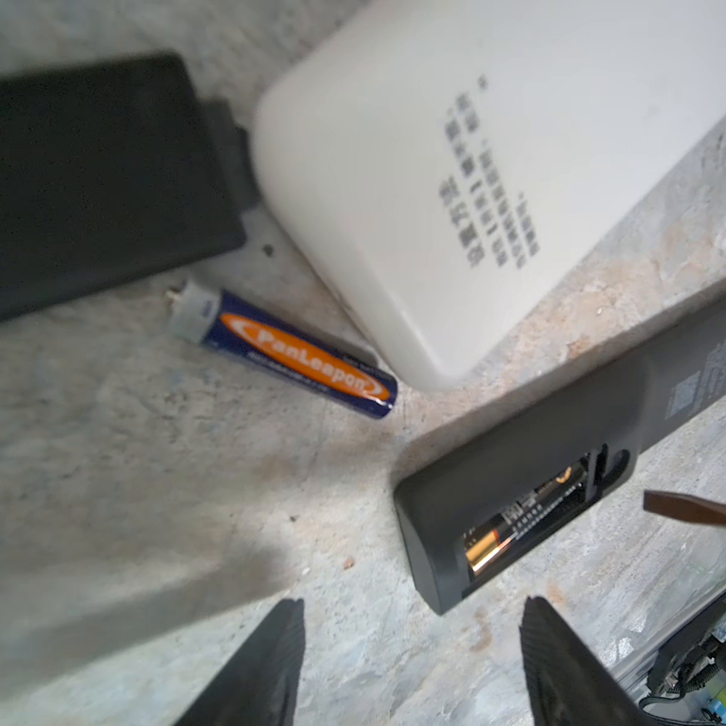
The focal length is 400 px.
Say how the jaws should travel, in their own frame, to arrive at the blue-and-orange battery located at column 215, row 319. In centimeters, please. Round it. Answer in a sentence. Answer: For the jaws to reach the blue-and-orange battery located at column 215, row 319, they need to travel 3 cm to the left, 7 cm up and 0 cm back.
